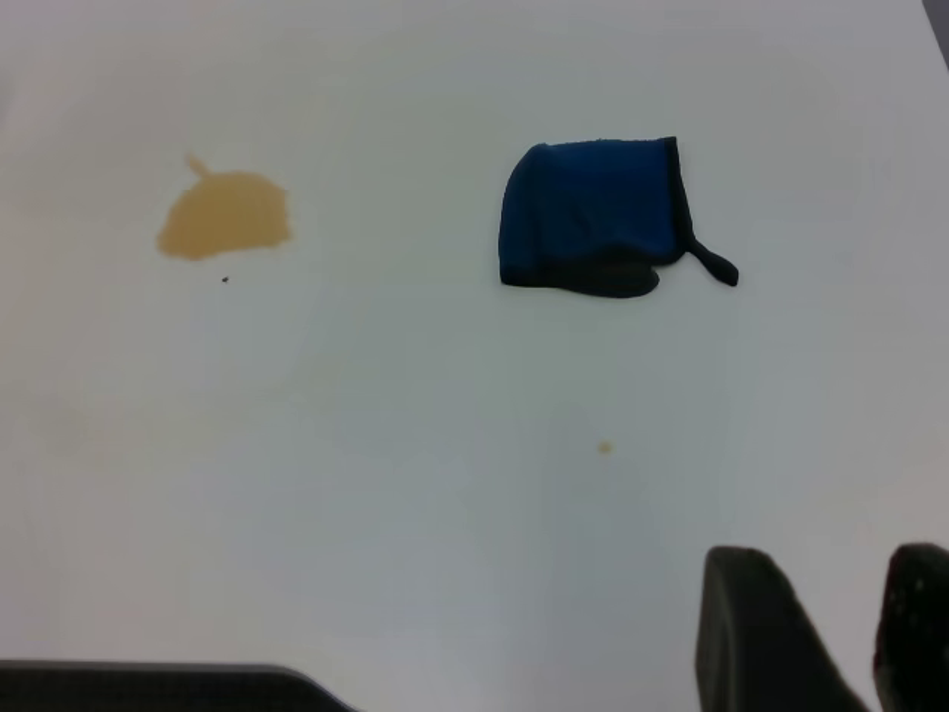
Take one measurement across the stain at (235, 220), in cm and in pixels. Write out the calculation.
Actual size ≈ 8.5 cm
Edge pixels: (176, 204), (290, 236)
Size in pixels = √((290 - 176)² + (236 - 204)²) = 118 px
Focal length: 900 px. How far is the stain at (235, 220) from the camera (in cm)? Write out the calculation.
Depth = focal length · actual size / size in pixels = 900 · 8.5 / 118 = 64.8 cm
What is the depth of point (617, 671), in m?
0.45
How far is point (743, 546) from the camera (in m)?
0.48
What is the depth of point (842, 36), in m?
0.69
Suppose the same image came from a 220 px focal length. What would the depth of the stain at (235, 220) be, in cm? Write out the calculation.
Depth = focal length · actual size / size in pixels = 220 · 8.5 / 118 = 15.8 cm
